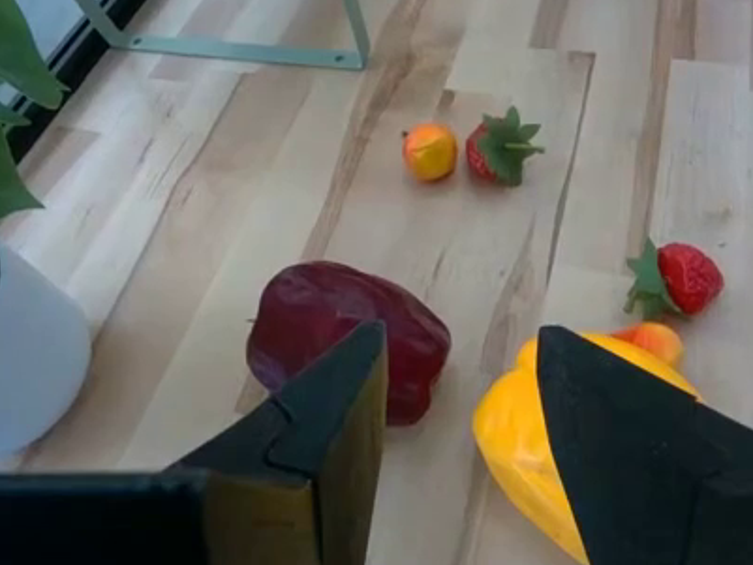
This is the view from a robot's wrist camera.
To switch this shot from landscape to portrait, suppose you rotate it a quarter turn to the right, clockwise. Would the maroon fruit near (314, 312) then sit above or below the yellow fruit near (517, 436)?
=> above
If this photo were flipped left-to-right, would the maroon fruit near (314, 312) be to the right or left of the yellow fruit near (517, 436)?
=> right
